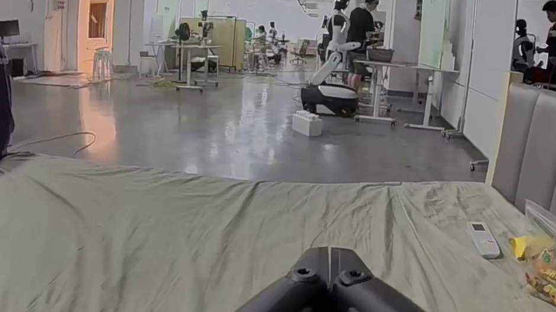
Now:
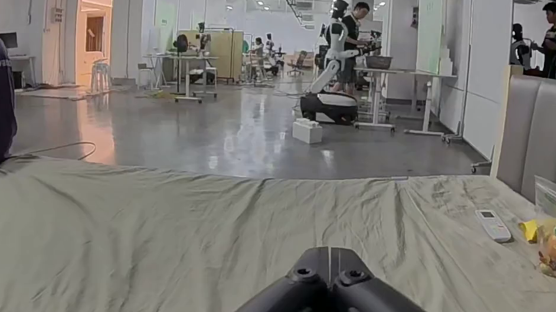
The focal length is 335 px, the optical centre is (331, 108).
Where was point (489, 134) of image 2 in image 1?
[488, 132]
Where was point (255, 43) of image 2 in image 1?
[259, 31]
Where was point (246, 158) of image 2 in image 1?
[247, 151]
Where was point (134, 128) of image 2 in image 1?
[135, 117]
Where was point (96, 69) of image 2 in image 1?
[98, 56]
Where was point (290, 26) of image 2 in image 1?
[294, 13]
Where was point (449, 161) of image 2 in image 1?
[448, 158]
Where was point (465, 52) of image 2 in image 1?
[468, 48]
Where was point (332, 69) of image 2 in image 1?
[334, 60]
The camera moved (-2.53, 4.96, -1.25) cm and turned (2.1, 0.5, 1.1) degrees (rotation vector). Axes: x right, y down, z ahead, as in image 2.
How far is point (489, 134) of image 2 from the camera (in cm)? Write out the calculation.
Match in image 1: (488, 132)
Lens distortion: too large to triangulate
Depth ≈ 270.7 cm
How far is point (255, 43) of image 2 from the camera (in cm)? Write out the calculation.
Match in image 1: (259, 31)
Lens distortion: small
Without the rotation = (259, 31) rotated by (-2.1, -0.5, -1.1) degrees = (255, 45)
Shift in y = 45 − 43 = 2 px, too small to triangulate
Depth ≈ 685.1 cm
